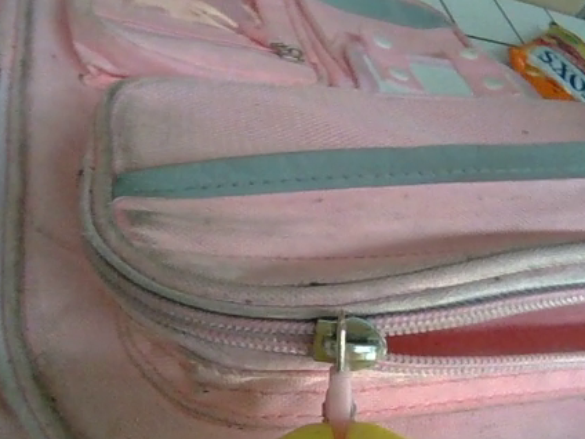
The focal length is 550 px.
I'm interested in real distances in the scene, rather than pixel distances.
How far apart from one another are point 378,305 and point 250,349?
0.026 meters

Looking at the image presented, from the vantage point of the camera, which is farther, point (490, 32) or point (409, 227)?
point (490, 32)

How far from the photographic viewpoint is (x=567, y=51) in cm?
56.1

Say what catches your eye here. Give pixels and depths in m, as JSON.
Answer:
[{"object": "bag", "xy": [231, 307], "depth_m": 0.104}, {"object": "packet", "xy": [569, 69], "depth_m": 0.536}]

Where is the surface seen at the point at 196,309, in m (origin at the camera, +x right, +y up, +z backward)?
(-0.018, -0.018, -0.106)

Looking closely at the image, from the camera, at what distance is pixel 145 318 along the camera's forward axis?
110mm

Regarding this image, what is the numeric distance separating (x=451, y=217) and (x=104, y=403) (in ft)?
0.311

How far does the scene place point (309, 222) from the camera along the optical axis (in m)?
0.128

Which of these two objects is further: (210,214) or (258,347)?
(210,214)

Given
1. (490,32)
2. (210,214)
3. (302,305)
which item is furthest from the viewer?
(490,32)

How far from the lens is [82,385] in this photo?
12.8cm

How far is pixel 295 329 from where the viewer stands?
4.07 inches

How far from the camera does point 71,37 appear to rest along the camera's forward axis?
0.697ft

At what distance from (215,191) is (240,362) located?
1.75 inches

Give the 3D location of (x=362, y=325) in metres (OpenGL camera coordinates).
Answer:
(0.013, -0.020, -0.101)

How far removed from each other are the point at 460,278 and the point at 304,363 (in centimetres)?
3.8

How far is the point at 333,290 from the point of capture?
0.343 feet

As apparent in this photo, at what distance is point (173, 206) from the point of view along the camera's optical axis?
0.127m
